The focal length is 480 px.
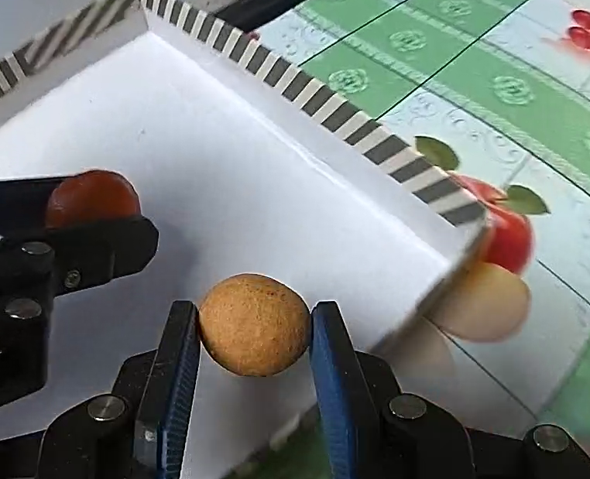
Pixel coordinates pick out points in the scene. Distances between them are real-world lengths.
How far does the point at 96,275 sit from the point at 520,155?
181mm

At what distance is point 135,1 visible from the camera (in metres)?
0.23

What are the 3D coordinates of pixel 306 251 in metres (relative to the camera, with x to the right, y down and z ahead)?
(0.004, 0.005, 0.178)

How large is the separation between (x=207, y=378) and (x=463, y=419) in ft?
0.28

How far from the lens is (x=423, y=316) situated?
6.54 inches

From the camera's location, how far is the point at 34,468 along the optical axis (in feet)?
0.21

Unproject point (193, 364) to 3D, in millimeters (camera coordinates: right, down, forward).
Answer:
(-23, 29, 106)

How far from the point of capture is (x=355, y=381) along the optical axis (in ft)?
0.29

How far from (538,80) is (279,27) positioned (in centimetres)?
15.3

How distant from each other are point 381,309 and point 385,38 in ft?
0.55

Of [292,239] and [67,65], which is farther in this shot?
[67,65]

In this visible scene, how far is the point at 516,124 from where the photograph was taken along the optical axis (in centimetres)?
20.8

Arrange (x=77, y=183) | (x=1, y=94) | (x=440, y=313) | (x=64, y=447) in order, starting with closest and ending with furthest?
(x=64, y=447), (x=77, y=183), (x=440, y=313), (x=1, y=94)

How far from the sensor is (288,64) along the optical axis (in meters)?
0.18

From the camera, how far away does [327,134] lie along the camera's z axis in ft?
0.61

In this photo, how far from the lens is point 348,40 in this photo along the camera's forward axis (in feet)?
0.84

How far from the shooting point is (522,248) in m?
0.17

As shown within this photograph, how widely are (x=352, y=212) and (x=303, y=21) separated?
5.66 inches

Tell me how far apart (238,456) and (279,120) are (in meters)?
0.14

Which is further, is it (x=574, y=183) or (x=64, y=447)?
(x=574, y=183)

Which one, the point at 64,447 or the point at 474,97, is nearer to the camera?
the point at 64,447

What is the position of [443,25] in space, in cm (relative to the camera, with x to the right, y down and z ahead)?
(9.2, -12.6, 25.6)

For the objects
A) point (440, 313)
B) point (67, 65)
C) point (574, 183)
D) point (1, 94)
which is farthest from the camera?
point (67, 65)
